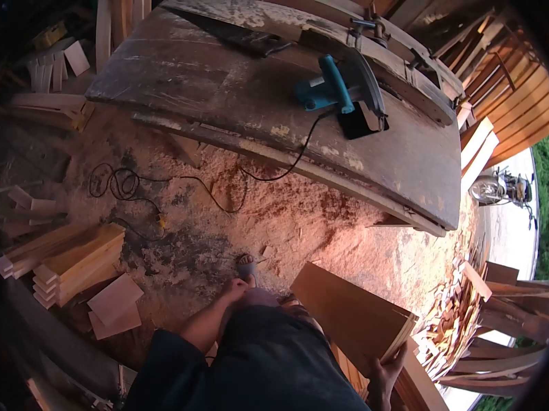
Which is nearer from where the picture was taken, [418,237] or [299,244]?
[299,244]

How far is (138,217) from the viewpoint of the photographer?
1.22 meters

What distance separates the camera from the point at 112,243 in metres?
0.94

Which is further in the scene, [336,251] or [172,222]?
[336,251]

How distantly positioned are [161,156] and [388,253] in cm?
186.3

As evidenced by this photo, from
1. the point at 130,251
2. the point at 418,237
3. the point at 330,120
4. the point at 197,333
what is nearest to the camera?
the point at 197,333

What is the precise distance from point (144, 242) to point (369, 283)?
169.0cm

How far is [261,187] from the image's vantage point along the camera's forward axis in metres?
1.24

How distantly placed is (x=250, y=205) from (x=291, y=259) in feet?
1.45

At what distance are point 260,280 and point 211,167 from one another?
79.3 centimetres

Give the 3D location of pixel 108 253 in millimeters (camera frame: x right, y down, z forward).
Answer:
(-984, 287, 951)

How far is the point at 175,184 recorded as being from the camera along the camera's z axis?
50.44 inches

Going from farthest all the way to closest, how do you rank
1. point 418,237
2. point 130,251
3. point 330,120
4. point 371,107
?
point 418,237 > point 130,251 > point 330,120 > point 371,107

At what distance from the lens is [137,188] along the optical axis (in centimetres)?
122.4

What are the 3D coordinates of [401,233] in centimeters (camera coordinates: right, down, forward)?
(108.5, 22.7, 154.3)

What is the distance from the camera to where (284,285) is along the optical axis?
4.412 ft

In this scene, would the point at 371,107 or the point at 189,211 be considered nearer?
the point at 371,107

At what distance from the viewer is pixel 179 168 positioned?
1285mm

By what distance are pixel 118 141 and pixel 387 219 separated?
1.90 meters

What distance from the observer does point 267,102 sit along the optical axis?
54.0 centimetres

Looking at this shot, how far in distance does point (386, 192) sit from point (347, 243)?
85.6 cm

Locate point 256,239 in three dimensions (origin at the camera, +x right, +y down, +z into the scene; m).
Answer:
(-0.113, 0.212, 1.319)

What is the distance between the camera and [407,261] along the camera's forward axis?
5.013ft
